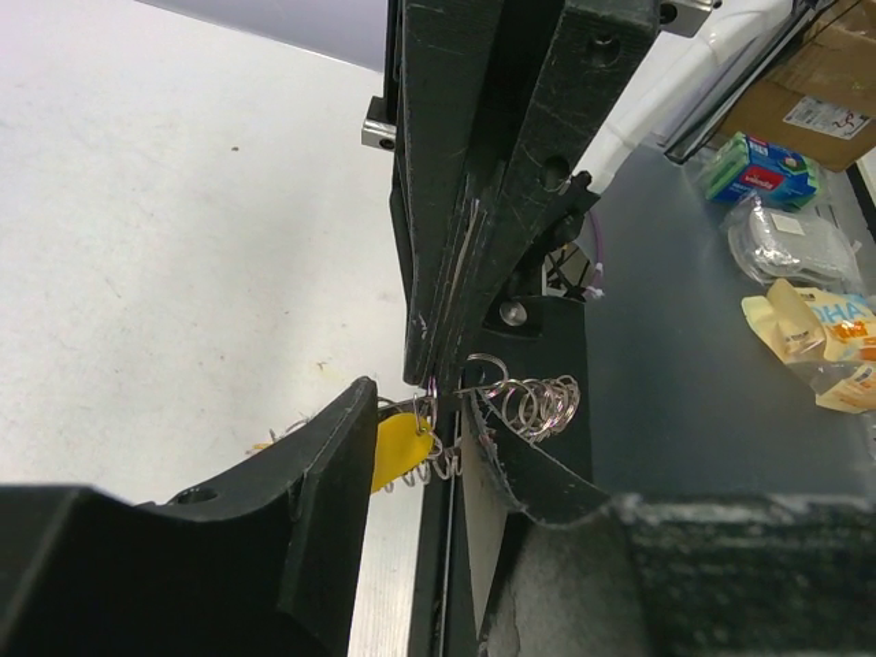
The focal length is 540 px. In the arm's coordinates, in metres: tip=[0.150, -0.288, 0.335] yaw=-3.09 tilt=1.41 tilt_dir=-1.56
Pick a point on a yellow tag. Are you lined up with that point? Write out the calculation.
Yellow tag: pixel (403, 448)
Where the gripper would land if lowered vertically: (395, 431)
Gap right in the image ≈ 0.004 m
Gap up in the image ≈ -0.004 m
Image right, in the arm's axes = (cos(yaw), sin(yaw)) = (cos(-3.09), sin(-3.09)) = (-0.999, -0.052)
Image up, in the arm's axes = (-sin(yaw), cos(yaw)) = (0.052, -0.999)
Move = gap right × image right + gap up × image up = 0.004 × (-0.999, -0.052) + (-0.004) × (0.052, -0.999) = (-0.004, 0.004) m
Target = tip + move = (0.150, -0.288) + (-0.004, 0.004) = (0.146, -0.284) m
Distance to move = √((-0.004)² + 0.004²) = 0.006 m
Lined up (within 0.02 m)? 0.006 < 0.02, so yes
